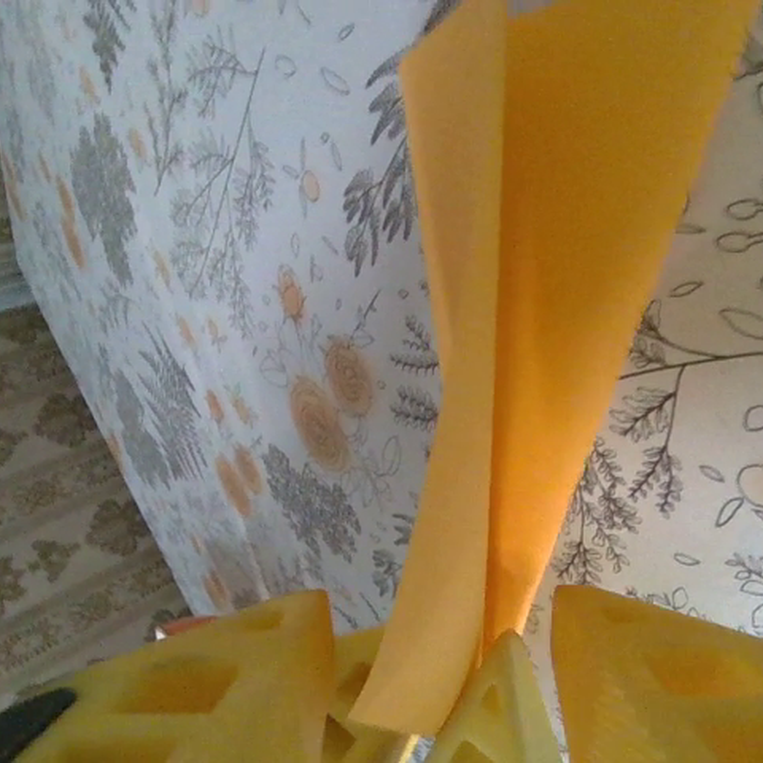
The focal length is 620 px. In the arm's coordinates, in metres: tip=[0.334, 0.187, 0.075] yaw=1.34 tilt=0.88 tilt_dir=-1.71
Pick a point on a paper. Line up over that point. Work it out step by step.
Paper: pixel (549, 237)
Spot straight below the gripper: (669, 457)
Gap right in the picture ≈ -0.024 m
Gap up in the picture ≈ 0.044 m
Picture right, in the arm's axes = (cos(yaw), sin(yaw)) = (cos(1.34), sin(1.34)) = (0.229, 0.973)
Picture up, in the arm's axes = (-sin(yaw), cos(yaw)) = (-0.973, 0.229)
Move = gap right × picture right + gap up × picture up = -0.024 × (0.229, 0.973) + 0.044 × (-0.973, 0.229) = (-0.048, -0.013) m
New position = tip + move = (0.334, 0.187) + (-0.048, -0.013) = (0.286, 0.174) m
Distance to move = √((-0.048)² + (-0.013)²) = 0.050 m
Lined up already (within 0.02 m)? 0.050 ≥ 0.02, so no
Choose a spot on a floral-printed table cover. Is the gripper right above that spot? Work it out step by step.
Floral-printed table cover: pixel (210, 183)
Spot straight below the gripper: (669, 457)
Gap right in the picture ≈ -0.201 m
Gap up in the picture ≈ 0.028 m
Picture right, in the arm's axes = (cos(yaw), sin(yaw)) = (cos(1.34), sin(1.34)) = (0.229, 0.973)
Picture up, in the arm's axes = (-sin(yaw), cos(yaw)) = (-0.973, 0.229)
Move = gap right × picture right + gap up × picture up = -0.201 × (0.229, 0.973) + 0.028 × (-0.973, 0.229) = (-0.073, -0.189) m
New position = tip + move = (0.334, 0.187) + (-0.073, -0.189) = (0.261, -0.002) m
Distance to move = √((-0.073)² + (-0.189)²) = 0.203 m
Lined up (within 0.02 m)? 0.203 ≥ 0.02, so no
